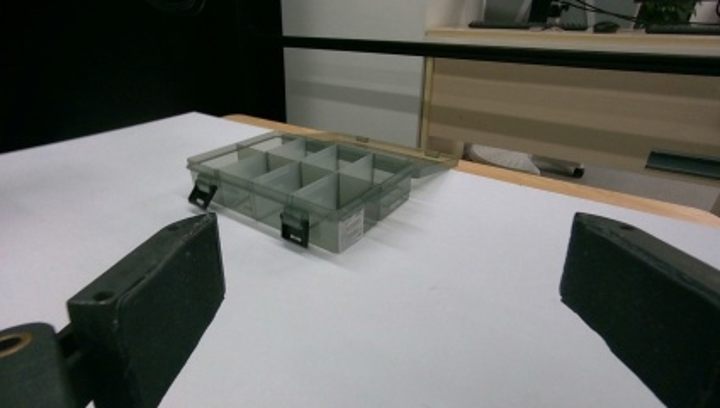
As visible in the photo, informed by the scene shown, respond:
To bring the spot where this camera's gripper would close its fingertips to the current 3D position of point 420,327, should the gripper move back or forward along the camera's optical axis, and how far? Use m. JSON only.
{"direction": "forward", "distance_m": 0.116}

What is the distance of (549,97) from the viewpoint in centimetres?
123.9

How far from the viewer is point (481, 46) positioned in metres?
1.058

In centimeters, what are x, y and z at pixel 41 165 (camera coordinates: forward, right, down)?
(46.4, -40.3, -4.8)

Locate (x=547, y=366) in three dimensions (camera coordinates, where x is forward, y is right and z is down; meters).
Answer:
(0.203, 0.104, 0.090)

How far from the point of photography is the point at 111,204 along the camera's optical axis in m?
0.370

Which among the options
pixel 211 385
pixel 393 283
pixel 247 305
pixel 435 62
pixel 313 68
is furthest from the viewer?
pixel 313 68

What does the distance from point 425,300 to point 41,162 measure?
1.722 ft

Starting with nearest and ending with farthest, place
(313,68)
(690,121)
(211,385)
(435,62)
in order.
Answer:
(211,385) < (690,121) < (435,62) < (313,68)

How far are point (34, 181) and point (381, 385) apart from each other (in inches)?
18.26

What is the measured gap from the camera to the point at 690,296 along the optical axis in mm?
61

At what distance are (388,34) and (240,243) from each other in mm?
1280

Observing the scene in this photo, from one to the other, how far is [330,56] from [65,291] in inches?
60.89

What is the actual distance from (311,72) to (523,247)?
5.240 ft

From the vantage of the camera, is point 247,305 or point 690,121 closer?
point 247,305

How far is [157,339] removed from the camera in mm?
64

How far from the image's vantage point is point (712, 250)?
0.998 feet

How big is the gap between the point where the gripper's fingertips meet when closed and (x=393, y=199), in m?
0.241

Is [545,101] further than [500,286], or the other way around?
[545,101]

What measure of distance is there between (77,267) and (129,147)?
0.314m

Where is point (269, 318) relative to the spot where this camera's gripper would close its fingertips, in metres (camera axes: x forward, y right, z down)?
(0.121, -0.066, 0.066)

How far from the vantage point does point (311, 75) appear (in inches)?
68.03

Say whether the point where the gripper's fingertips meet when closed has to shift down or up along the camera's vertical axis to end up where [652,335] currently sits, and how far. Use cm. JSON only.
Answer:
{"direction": "down", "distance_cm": 1.8}

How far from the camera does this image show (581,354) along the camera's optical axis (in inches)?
8.28

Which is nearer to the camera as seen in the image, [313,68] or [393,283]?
[393,283]

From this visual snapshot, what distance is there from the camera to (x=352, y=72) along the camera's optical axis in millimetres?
1590

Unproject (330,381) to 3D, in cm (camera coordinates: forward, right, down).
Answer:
(19.3, -1.5, 9.4)
